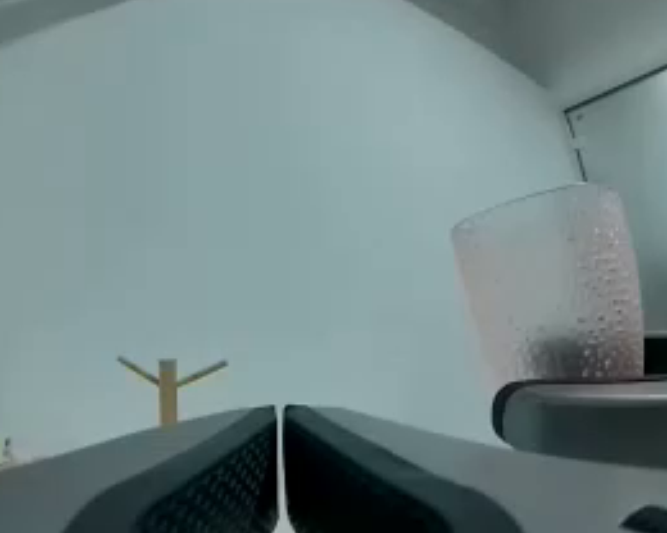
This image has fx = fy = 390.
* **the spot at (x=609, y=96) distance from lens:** 2294 mm
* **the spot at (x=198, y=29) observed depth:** 909 mm
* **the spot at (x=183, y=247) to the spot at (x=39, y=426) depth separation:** 225 mm
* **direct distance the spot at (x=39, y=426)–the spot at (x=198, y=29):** 1044 mm
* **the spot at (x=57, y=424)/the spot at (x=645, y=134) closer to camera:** the spot at (x=57, y=424)
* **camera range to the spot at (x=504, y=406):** 126 mm
